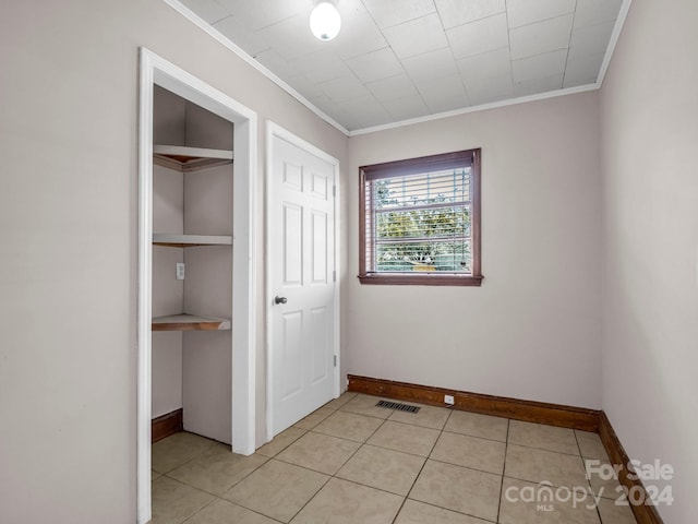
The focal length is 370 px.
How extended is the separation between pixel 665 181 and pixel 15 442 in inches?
107

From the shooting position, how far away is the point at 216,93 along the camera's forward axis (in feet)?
7.15

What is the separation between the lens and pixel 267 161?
2566 mm

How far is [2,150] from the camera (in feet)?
4.22

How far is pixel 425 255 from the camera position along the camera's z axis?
3.39 m

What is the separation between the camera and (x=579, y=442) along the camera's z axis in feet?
8.38

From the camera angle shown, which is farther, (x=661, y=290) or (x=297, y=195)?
(x=297, y=195)

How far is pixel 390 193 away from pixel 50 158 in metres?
2.68

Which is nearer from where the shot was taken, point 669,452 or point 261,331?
point 669,452

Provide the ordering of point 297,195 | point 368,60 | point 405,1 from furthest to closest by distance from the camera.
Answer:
point 297,195
point 368,60
point 405,1

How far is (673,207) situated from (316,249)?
2.37m

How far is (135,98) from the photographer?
1.73 meters

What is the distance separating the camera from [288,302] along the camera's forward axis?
111 inches

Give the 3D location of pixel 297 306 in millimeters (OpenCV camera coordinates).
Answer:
(-417, 356, 2939)

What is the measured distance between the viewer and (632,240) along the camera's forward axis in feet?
6.55

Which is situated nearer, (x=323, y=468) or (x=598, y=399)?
(x=323, y=468)

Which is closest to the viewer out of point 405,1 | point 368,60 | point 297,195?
point 405,1

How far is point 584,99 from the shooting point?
280 centimetres

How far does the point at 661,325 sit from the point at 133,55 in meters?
2.67

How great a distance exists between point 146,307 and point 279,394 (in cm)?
132

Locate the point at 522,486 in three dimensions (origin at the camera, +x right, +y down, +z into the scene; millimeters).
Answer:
(979, 1261, 2055)

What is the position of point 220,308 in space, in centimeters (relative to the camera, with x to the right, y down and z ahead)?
(-90, 33, 257)

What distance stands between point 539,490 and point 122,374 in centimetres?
223
